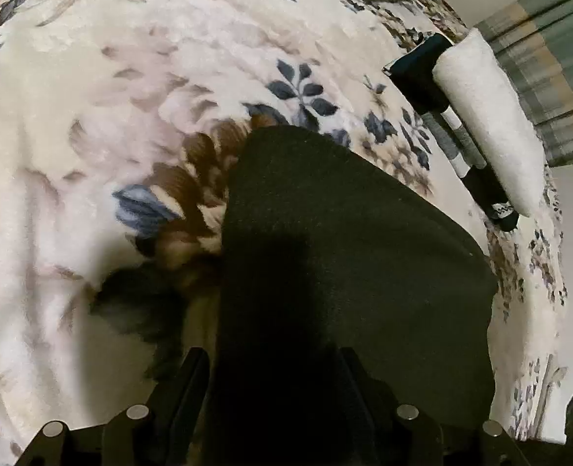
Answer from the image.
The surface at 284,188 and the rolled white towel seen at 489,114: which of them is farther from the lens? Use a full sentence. For the surface at 284,188 versus the rolled white towel seen at 489,114, the deeper object is the rolled white towel seen at 489,114.
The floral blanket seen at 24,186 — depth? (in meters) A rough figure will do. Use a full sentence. In camera coordinates, the floral blanket seen at 24,186 has a depth of 0.11 meters.
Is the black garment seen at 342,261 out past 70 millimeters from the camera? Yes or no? yes
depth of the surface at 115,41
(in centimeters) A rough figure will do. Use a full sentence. The surface at 115,41 has a depth from the camera of 16 centimeters.
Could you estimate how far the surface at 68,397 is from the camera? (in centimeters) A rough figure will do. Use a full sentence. The surface at 68,397 is at a depth of 10 centimeters.
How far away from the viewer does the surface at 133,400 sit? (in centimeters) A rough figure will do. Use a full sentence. From where the picture was taken, the surface at 133,400 is about 11 centimeters away.
